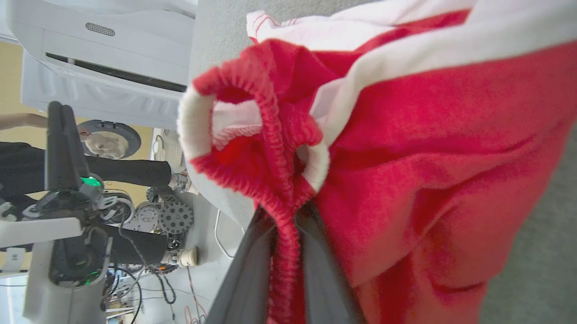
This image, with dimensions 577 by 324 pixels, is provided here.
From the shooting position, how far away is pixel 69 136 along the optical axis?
21.7 cm

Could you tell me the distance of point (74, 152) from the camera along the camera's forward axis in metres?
0.220

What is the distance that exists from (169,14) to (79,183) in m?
1.026

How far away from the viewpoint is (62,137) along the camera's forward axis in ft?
0.697

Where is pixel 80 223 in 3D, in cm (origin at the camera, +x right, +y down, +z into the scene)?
(-19.7, 6.0, 20.7)

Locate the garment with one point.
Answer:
[428, 158]

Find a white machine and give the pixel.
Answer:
(104,45)

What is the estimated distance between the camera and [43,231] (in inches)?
7.38

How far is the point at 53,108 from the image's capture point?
8.21 inches

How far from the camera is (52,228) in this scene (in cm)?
19.2

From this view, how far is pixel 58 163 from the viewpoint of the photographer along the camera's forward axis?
0.688 ft

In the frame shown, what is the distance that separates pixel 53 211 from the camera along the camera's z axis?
0.653 feet

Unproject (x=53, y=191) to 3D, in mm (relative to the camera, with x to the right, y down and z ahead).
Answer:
(-227, 30, 208)
